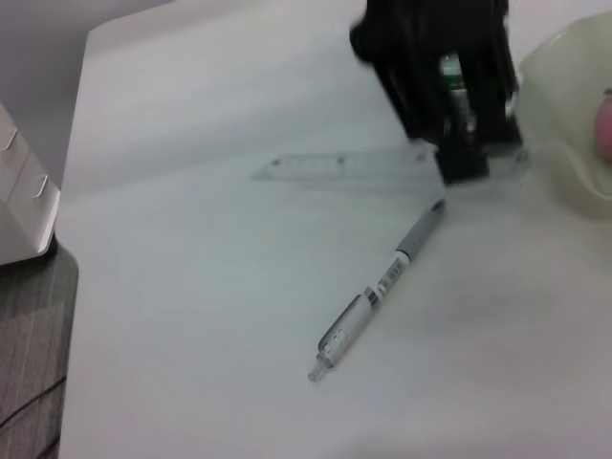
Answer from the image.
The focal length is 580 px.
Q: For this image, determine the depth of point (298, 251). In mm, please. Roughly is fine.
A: 382 mm
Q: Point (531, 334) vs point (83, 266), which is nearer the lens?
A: Point (531, 334)
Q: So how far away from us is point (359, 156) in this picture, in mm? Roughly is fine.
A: 441 mm
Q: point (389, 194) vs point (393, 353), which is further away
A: Point (389, 194)
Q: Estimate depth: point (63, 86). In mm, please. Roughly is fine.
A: 784 mm
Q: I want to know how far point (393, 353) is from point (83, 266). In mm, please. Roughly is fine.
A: 235 mm
